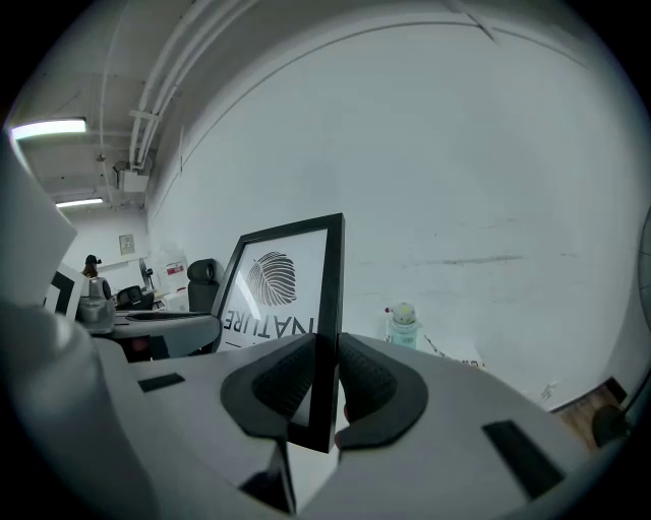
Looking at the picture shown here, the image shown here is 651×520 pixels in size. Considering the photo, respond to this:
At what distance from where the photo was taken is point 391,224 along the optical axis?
45.8 centimetres

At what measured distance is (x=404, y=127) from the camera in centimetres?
37.4

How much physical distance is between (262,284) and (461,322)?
601mm

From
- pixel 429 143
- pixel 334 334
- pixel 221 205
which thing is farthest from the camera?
pixel 221 205

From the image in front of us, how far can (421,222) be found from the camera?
41.6 cm

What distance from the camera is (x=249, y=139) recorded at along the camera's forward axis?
660mm

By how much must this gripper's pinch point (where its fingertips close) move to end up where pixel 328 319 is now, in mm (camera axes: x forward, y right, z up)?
(7, 9, 6)

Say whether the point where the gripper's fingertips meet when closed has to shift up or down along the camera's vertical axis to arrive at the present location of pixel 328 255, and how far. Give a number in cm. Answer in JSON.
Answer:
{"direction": "up", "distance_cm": 5.6}

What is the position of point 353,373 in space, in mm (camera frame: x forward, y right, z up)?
(82, 18, -72)

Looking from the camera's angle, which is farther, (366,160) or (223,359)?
(366,160)

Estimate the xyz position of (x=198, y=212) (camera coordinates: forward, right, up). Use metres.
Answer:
(1.021, -1.036, 0.375)

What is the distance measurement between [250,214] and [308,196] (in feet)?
1.174

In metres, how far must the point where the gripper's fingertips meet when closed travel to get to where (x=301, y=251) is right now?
0.072

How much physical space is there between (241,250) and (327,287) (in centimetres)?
11.7

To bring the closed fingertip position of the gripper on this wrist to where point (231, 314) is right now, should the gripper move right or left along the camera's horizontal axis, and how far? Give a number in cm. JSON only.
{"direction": "left", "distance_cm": 9.2}

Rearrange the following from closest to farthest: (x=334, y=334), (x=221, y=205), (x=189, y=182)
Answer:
(x=334, y=334) → (x=221, y=205) → (x=189, y=182)

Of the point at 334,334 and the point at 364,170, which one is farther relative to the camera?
the point at 364,170

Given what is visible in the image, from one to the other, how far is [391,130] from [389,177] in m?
0.169

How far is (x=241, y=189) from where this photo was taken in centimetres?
73.5

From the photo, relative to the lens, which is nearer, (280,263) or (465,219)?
(280,263)

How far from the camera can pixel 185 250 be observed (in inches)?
50.38

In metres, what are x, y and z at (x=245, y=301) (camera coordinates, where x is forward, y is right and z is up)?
(0.143, -0.081, -0.044)

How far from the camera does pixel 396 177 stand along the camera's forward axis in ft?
1.389

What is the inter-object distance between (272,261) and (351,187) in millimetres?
445

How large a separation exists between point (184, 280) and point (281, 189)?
62.46 inches

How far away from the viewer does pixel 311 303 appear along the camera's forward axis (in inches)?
4.89

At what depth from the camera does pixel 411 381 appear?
0.160 ft
